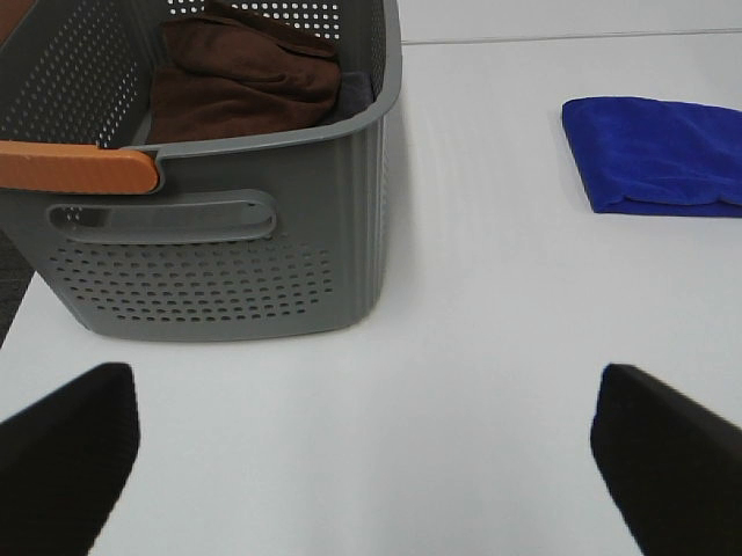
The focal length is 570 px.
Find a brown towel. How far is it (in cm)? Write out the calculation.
Pixel: (245, 75)
Endpoints: (154, 74), (338, 60)
Span in the image = √((338 - 154)² + (74 - 60)²) = 185 px
Real span ≈ 17.0 cm
Distance = focal length × real span / span in the image = 570 × 17.0 / 185 = 52.4 cm
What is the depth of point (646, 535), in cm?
10.3
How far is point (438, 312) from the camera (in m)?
0.40
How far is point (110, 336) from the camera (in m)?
0.40
